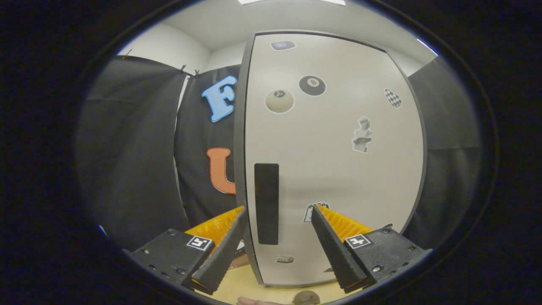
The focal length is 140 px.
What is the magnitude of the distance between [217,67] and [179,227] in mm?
1847

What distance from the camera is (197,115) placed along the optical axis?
0.96 metres

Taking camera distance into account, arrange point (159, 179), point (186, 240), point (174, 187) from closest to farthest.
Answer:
1. point (186, 240)
2. point (159, 179)
3. point (174, 187)

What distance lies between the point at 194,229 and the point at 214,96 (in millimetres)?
1132

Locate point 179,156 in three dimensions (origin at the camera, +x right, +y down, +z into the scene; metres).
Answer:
(-0.810, -0.015, 0.972)

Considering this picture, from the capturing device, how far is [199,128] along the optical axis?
96.8 cm

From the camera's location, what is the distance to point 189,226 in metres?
0.96

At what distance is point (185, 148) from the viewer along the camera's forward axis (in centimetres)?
97.1

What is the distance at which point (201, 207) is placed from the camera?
0.97m

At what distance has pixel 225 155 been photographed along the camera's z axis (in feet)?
3.09

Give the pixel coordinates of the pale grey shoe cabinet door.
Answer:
(335, 170)

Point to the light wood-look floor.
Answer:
(271, 289)

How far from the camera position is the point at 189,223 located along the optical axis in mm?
987

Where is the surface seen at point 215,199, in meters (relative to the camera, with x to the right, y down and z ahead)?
(-0.458, 0.367, 0.955)

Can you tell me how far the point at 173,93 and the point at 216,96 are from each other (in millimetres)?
456

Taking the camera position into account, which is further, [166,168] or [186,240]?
[166,168]

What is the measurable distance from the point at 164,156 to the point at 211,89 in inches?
28.86

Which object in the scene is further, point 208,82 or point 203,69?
point 203,69

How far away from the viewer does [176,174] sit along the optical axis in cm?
96.5

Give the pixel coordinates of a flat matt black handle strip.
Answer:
[266,203]
